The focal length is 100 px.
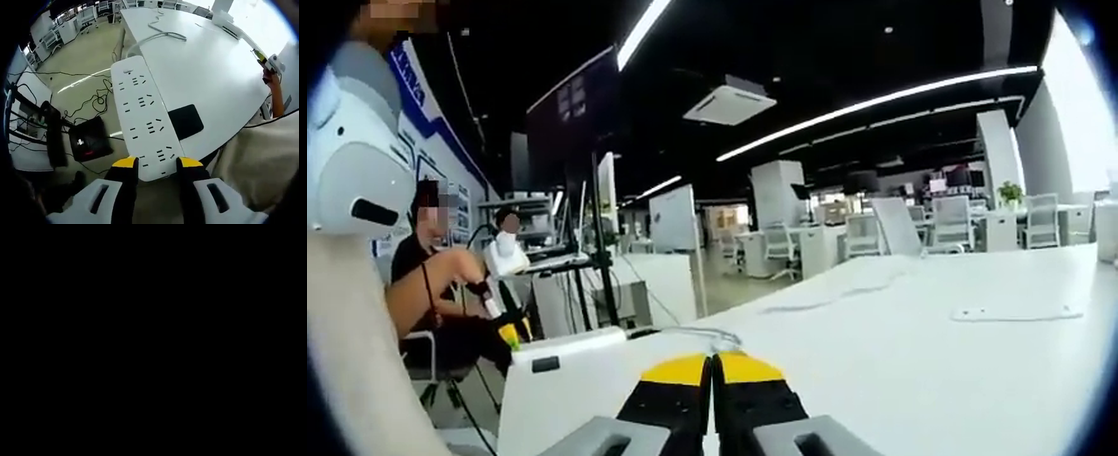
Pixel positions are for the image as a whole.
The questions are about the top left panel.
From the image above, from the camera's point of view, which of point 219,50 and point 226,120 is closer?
point 226,120

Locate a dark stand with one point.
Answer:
(51, 135)

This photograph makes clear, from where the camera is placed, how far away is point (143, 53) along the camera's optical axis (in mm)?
210

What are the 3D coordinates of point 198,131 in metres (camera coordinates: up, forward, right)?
(-0.033, 0.153, 0.072)

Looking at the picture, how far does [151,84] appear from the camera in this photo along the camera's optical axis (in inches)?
6.30

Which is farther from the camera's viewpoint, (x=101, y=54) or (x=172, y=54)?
(x=101, y=54)

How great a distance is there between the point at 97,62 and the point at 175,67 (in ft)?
4.739

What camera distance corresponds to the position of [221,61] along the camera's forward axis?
0.834 ft

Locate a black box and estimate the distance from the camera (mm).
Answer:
[86,142], 706 mm

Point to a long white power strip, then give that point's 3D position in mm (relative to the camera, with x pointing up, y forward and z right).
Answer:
(142, 114), at (-3, 142, -19)

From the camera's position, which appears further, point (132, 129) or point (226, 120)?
point (226, 120)

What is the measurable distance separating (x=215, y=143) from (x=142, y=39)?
0.316 metres

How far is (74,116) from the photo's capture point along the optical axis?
2.700 feet

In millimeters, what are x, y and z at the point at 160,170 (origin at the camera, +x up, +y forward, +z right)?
(-79, 117, 7)

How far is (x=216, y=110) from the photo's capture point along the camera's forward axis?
6.86 inches

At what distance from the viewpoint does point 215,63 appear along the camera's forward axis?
23.6cm

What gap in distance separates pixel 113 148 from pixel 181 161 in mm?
864

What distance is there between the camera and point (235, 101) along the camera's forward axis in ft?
0.633

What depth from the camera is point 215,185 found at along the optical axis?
4.7 cm

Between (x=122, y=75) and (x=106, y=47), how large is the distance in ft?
5.774
